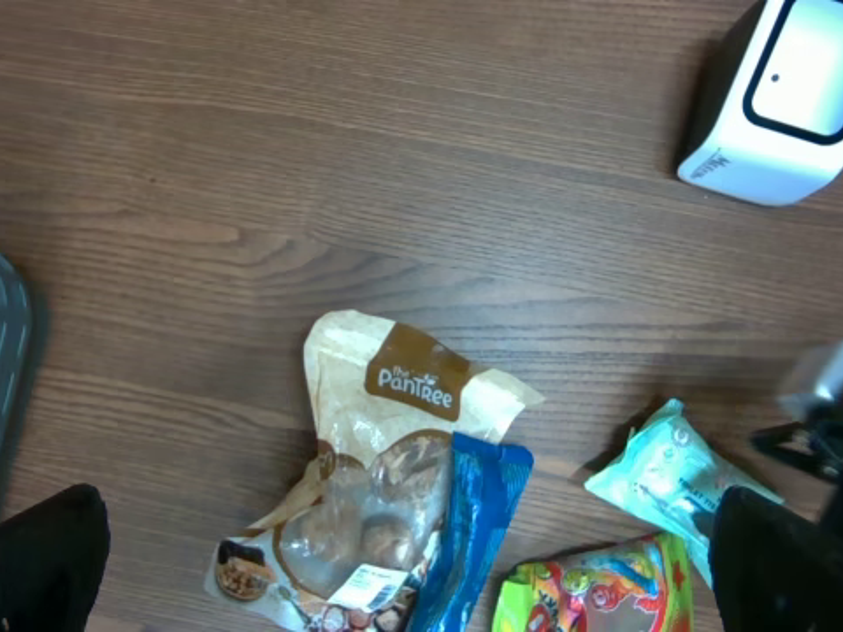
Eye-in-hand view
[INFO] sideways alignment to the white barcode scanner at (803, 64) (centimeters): right by 25.2
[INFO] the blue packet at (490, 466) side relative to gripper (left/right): right
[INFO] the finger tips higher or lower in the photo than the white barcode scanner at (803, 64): lower
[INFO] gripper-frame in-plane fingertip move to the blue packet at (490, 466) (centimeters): right by 6.0 and down by 18.2
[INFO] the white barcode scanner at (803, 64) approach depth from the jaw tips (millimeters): 317
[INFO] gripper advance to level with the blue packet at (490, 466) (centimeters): 22.6
